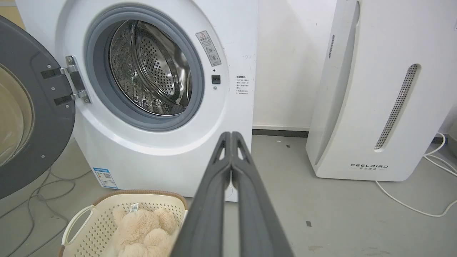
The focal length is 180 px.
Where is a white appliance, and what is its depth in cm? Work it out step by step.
Pixel: (204, 91)
Opposite edges: (42, 98), (253, 98)
Apparent size = 253 - 42 = 211 px
Physical size ≈ 54.7 cm
Distance from the camera = focal length * physical size / apparent size = 180 * 54.7 / 211 = 46.7 cm
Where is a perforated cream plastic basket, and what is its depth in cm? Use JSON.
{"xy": [89, 243], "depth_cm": 47.8}
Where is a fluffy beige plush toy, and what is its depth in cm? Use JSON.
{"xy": [145, 235], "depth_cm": 47.2}
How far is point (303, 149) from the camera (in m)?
0.970
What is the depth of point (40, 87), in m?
0.422
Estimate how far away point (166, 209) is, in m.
0.564
